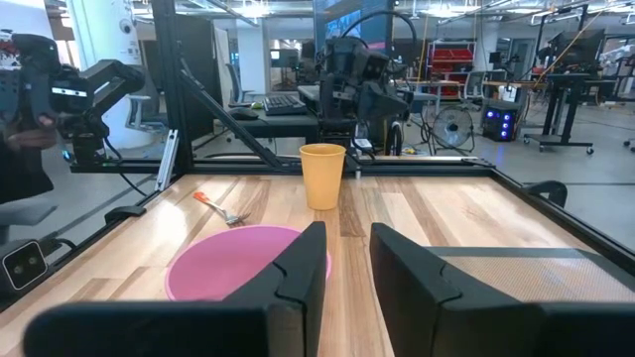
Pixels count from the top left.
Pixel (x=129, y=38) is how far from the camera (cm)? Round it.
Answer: Maybe 342 cm.
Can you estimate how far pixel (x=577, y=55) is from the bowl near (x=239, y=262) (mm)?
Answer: Straight line: 4905 mm.
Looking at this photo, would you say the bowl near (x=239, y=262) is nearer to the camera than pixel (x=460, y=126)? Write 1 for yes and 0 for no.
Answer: 1
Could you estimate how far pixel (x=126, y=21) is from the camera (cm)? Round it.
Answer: 337 cm.
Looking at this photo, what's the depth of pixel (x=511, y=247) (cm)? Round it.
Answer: It's 46 cm away.
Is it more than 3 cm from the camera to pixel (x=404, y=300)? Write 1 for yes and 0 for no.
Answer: 1
